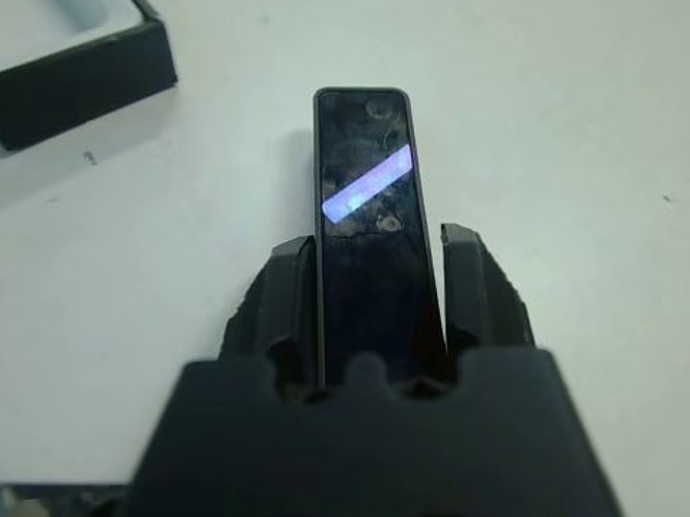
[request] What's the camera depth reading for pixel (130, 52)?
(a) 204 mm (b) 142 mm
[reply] b
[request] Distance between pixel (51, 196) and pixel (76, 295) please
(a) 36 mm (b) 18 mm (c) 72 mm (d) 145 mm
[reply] a
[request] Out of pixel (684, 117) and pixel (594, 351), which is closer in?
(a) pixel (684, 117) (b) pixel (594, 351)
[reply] b
